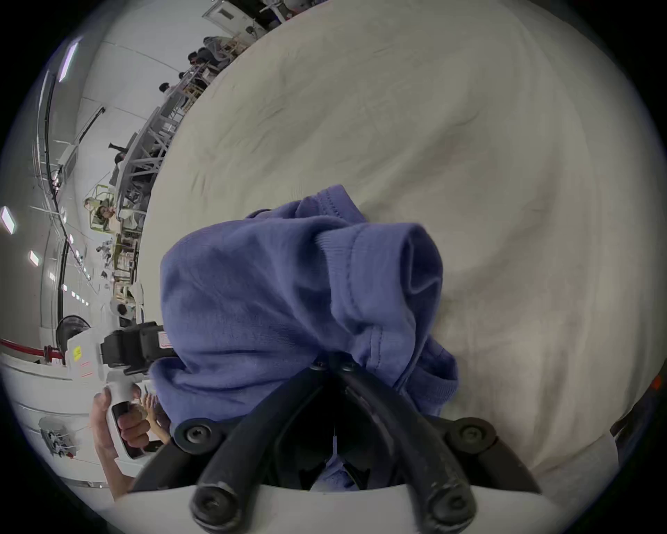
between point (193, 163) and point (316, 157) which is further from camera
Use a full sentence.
Comparing how far point (193, 163) and point (316, 157) are from the camera, the farther is point (193, 163).
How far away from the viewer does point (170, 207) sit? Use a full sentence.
Point (170, 207) appears at a camera distance of 347 millimetres.
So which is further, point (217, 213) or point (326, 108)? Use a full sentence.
In this photo, of point (217, 213) and point (326, 108), the more distant one is point (217, 213).
